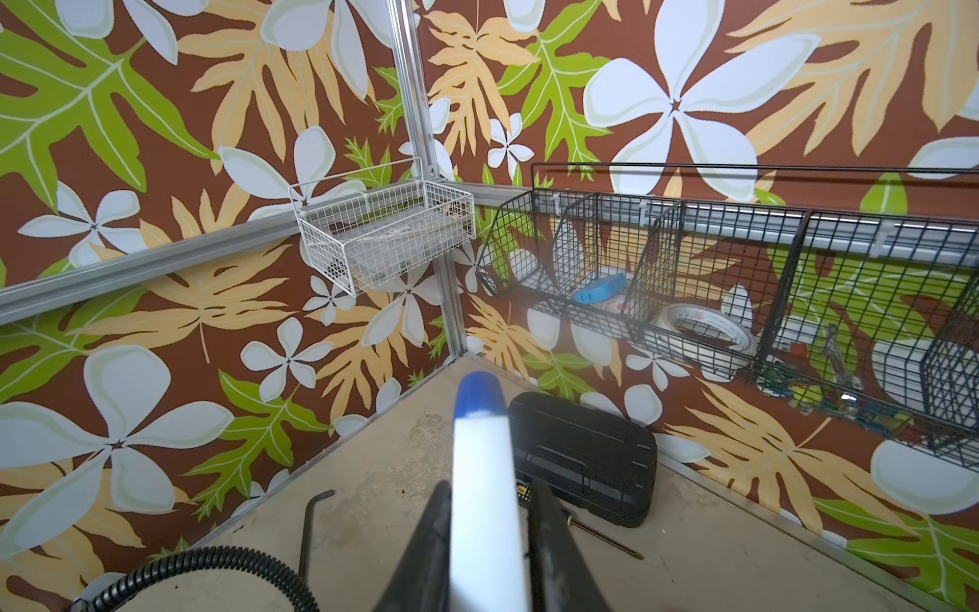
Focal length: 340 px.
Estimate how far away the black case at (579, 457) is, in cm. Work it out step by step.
Actual size ≈ 14.3 cm
Endpoints: (566, 500), (594, 409)
Apparent size = √((594 − 566)² + (500 − 409)²) = 95 px
Distance from the camera = focal length × actual size / apparent size = 340 × 14.3 / 95 = 51.2 cm
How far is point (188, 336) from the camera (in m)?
0.511
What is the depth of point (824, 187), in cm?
33.4
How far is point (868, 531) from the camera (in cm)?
43.1
